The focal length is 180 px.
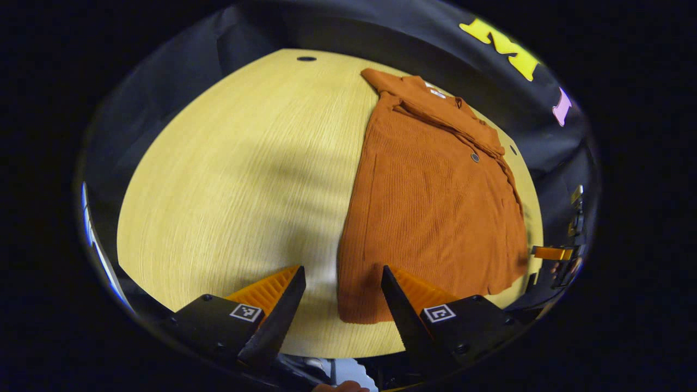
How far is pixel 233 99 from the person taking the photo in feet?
0.63

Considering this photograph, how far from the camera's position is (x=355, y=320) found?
0.409 ft

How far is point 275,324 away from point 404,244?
13.4 cm

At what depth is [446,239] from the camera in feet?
0.56

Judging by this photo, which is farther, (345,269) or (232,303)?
(345,269)

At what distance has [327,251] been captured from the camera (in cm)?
14.8

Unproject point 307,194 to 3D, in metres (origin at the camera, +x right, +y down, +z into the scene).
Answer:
(-0.038, -0.007, 0.163)

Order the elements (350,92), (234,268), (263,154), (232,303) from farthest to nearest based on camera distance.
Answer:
(350,92)
(263,154)
(234,268)
(232,303)

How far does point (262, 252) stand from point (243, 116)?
0.654 feet

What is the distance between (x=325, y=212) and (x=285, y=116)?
0.501 ft

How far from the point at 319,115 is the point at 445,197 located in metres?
0.20

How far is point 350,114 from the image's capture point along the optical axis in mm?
218

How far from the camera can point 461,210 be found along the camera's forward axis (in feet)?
0.63

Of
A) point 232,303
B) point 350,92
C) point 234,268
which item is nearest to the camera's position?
point 232,303

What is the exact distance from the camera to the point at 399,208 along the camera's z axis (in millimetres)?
168

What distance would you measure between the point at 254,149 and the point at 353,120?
13.4 cm

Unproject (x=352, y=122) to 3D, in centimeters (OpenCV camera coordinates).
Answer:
(0.6, -11.8, 21.2)

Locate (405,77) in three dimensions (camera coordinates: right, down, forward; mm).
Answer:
(140, -338, 302)

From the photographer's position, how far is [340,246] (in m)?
0.15

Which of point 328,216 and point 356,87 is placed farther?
point 356,87

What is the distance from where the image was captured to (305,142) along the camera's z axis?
7.22 inches

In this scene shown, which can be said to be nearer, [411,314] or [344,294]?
[411,314]

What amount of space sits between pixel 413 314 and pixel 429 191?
15.5 centimetres
